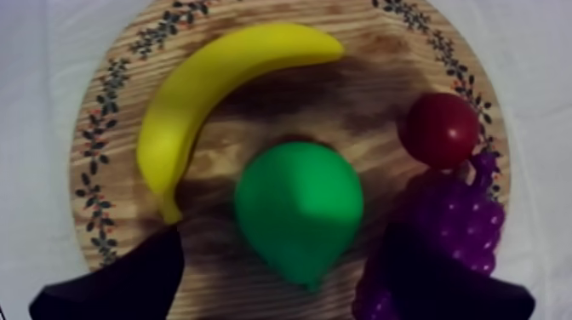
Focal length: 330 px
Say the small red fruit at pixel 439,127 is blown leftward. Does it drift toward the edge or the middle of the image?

the middle

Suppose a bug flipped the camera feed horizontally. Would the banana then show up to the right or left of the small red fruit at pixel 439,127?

right

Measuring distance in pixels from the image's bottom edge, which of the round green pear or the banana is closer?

the round green pear

